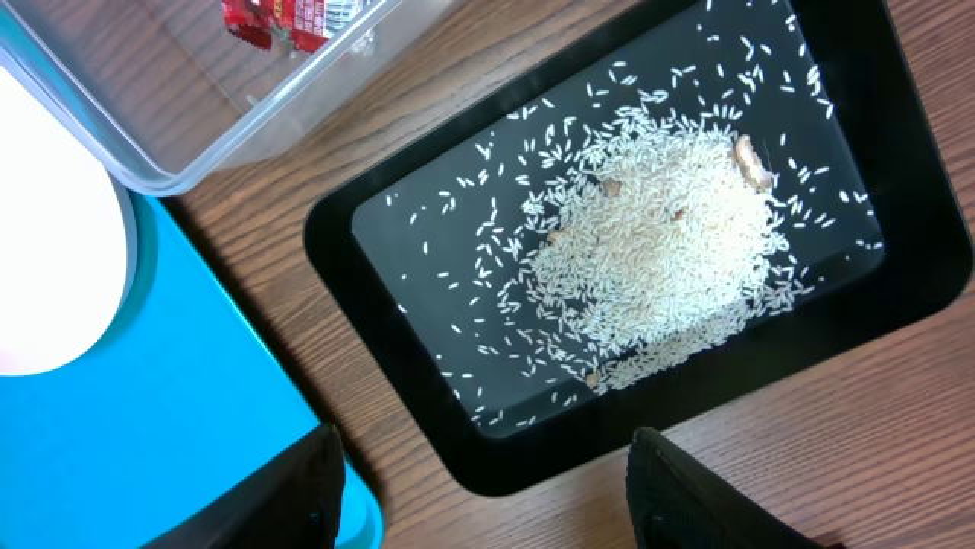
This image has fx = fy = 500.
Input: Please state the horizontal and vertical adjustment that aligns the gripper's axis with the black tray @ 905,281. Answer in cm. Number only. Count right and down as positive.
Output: 21.8, 3.8
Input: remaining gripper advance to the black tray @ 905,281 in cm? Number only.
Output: 15.9
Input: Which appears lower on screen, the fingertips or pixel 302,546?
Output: pixel 302,546
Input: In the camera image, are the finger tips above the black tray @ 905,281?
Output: no
